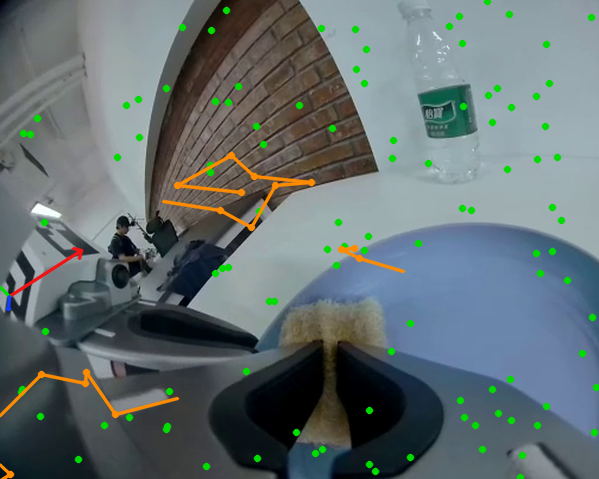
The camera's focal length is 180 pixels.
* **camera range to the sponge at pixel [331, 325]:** 4.4 inches.
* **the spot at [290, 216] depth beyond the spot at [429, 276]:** 10.6 inches.
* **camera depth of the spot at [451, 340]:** 3.0 inches.
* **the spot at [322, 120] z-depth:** 19.2 inches.
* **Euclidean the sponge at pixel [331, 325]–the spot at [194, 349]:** 3.4 inches.
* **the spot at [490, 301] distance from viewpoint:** 2.8 inches.
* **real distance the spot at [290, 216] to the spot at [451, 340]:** 13.3 inches.
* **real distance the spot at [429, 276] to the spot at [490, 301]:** 1.8 inches.
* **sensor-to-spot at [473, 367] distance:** 2.3 inches.
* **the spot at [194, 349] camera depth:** 3.4 inches.
